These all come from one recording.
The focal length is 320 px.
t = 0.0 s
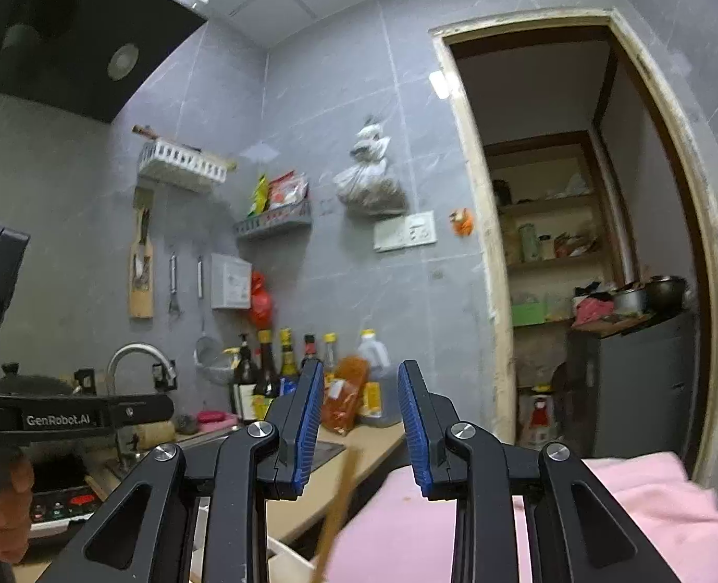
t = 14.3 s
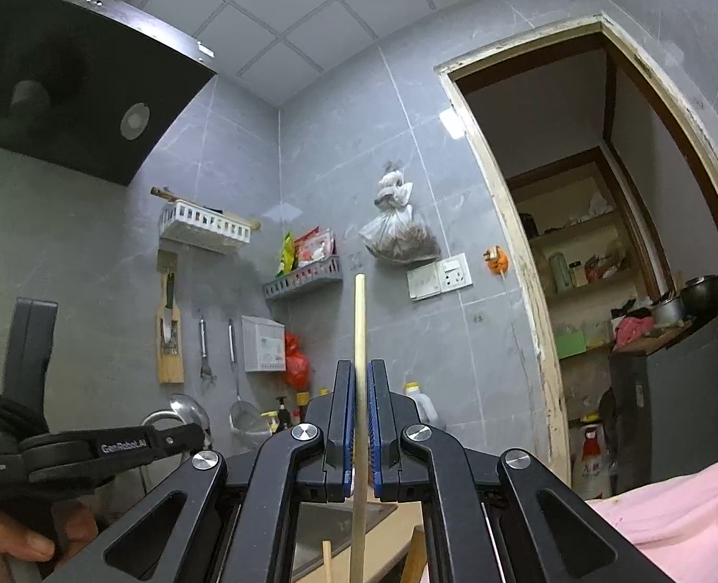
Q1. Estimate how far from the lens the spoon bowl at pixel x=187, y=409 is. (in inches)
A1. 8.5 in

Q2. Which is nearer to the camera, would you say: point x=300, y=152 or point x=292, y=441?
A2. Point x=292, y=441

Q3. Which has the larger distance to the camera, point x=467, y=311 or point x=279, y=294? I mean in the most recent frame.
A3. Point x=279, y=294

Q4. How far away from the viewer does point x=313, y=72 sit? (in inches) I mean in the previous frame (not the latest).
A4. 41.1 in

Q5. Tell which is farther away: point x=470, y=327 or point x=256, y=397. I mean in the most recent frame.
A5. Point x=256, y=397

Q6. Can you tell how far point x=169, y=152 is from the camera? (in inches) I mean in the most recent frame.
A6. 32.1 in

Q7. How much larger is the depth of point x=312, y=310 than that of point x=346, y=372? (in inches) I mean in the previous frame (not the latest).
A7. 6.9 in

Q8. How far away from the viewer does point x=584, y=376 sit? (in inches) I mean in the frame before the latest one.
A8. 40.8 in

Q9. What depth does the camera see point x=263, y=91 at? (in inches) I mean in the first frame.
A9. 46.0 in

